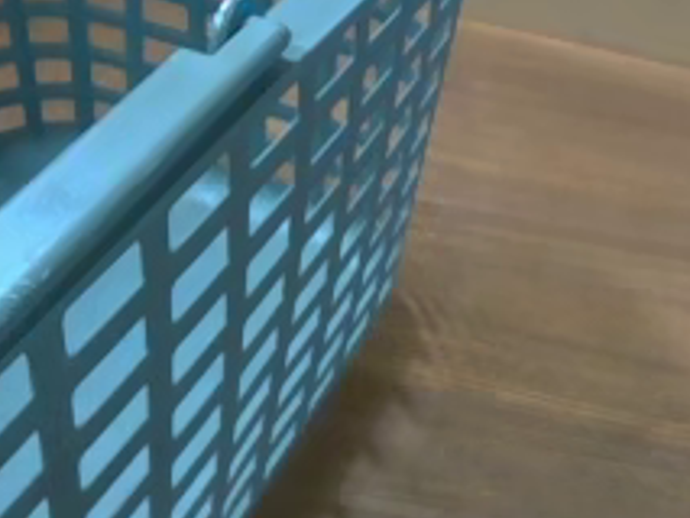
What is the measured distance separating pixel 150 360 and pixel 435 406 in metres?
0.272

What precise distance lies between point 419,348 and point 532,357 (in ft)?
0.194

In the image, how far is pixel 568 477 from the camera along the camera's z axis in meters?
0.483

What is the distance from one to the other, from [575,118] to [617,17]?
11.6 cm

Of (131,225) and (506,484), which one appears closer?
(131,225)

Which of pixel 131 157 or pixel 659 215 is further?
pixel 659 215

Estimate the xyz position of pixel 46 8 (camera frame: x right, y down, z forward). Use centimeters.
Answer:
(-14.7, -12.7, 57.0)

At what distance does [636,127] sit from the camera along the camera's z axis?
710 millimetres

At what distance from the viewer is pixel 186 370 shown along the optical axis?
285 millimetres

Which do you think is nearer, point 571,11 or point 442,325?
point 442,325

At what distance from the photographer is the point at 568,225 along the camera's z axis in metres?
0.625

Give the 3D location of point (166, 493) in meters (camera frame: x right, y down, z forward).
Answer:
(-0.048, 0.066, 0.311)

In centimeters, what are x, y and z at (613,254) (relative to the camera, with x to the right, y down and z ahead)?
(15.9, -0.3, 60.5)

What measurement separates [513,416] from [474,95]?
0.288 metres

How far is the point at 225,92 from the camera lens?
0.208 meters

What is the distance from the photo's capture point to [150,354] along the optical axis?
0.261 meters

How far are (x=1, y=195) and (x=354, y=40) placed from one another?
0.333 metres

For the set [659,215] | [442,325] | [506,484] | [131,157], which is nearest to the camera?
[131,157]

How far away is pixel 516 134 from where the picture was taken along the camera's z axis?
27.34 inches

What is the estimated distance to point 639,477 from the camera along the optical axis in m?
0.484

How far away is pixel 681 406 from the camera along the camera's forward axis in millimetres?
518

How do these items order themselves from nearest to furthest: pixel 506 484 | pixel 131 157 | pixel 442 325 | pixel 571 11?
pixel 131 157 < pixel 506 484 < pixel 442 325 < pixel 571 11

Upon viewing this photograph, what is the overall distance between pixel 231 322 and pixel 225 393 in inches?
1.26
